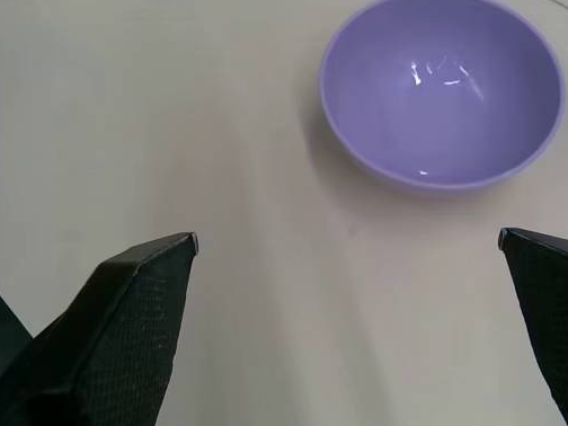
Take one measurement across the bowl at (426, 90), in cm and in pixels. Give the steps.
Real span ≈ 13.0 cm
Opposite edges: (320, 90), (562, 90)
Span in the image = 562 − 320 = 242 px
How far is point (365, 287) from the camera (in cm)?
24.3
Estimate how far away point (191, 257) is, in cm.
10.1
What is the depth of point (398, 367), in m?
0.225
